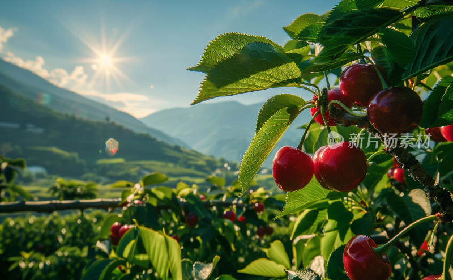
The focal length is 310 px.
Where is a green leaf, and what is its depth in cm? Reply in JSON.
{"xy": [250, 72], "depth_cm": 14.8}
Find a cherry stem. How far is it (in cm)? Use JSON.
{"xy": [402, 233], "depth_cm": 14.1}
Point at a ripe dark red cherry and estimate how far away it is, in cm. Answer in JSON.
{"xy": [395, 110], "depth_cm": 12.2}
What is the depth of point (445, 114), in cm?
14.5
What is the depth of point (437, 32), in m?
0.13
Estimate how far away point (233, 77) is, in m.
0.15
